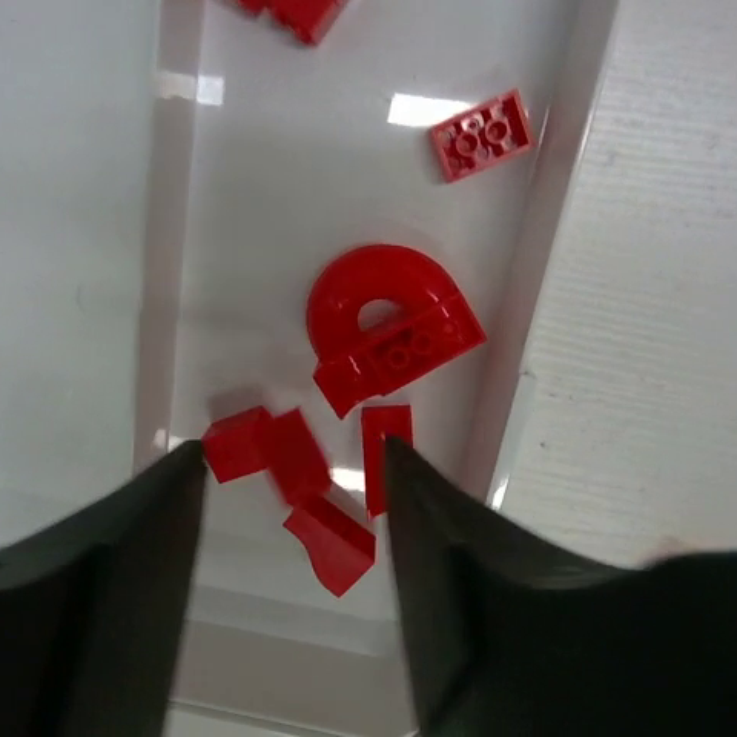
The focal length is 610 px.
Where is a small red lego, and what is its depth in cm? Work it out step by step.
Pixel: (490, 134)
Opposite edges: (438, 156), (525, 118)
Apparent size = √((525 - 438)² + (156 - 118)²) = 95 px
Real size ≈ 2.4 cm
Distance from the camera = focal length · real size / apparent size = 610 · 2.4 / 95 = 15.4 cm
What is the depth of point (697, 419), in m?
0.190
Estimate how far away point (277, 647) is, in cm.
22.7
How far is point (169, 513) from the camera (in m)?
0.110
